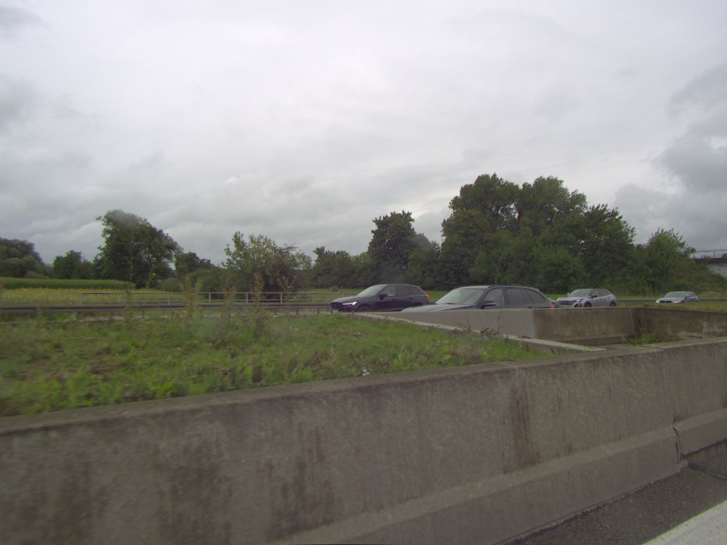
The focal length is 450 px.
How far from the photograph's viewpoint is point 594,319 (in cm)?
1045

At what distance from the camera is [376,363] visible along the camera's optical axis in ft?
10.3

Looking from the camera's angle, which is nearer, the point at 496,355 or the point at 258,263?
the point at 496,355

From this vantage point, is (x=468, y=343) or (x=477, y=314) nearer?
(x=468, y=343)

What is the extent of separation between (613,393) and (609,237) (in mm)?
79392

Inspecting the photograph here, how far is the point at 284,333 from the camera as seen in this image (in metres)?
4.32

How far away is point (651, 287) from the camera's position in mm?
67965

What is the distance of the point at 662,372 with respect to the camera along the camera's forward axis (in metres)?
3.94

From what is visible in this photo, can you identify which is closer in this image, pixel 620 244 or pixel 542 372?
pixel 542 372

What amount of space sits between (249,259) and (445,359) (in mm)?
45784

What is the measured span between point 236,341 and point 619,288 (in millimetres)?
76454

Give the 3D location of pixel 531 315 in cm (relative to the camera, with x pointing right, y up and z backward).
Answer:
(339, -84, -922)

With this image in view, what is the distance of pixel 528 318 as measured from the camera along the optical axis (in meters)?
9.16

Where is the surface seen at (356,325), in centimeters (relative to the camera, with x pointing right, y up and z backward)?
(-9, -62, -550)

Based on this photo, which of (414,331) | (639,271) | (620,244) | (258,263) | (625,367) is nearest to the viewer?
(625,367)

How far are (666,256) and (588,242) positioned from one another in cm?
1087

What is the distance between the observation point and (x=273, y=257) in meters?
49.8

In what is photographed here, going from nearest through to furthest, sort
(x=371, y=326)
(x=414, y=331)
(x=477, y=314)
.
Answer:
(x=414, y=331), (x=371, y=326), (x=477, y=314)

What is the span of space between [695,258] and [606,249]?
1293 centimetres

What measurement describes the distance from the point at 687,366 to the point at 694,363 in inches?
8.5

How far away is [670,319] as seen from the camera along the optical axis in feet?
35.1

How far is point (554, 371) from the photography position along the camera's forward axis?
317 cm

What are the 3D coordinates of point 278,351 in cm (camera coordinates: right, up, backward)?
(-67, -60, -347)
